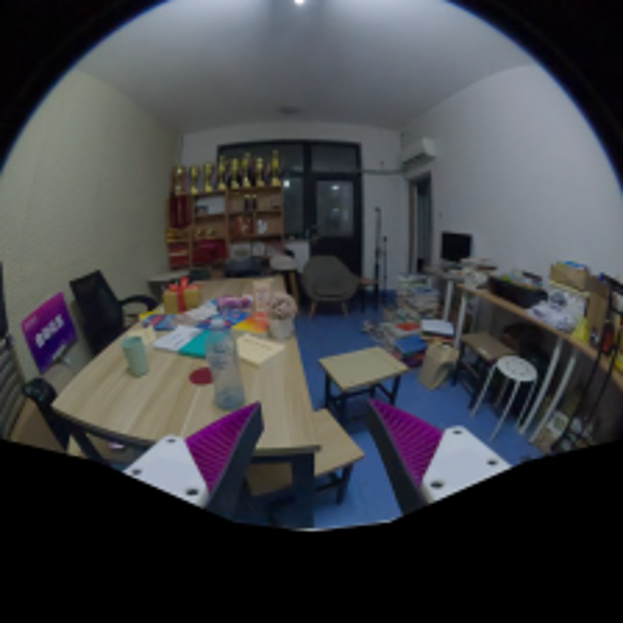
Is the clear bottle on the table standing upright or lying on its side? The clear bottle is standing upright.
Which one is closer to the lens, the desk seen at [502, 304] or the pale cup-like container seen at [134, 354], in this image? pale cup-like container
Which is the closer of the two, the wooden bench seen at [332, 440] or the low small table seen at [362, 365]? wooden bench
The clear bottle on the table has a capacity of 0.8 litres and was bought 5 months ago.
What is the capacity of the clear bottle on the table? 0.8 litres
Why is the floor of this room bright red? The floor isn't red; it is blue.
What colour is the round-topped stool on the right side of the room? The round-topped stool is white.
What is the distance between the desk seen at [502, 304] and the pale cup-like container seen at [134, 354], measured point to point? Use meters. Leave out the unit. 1.92
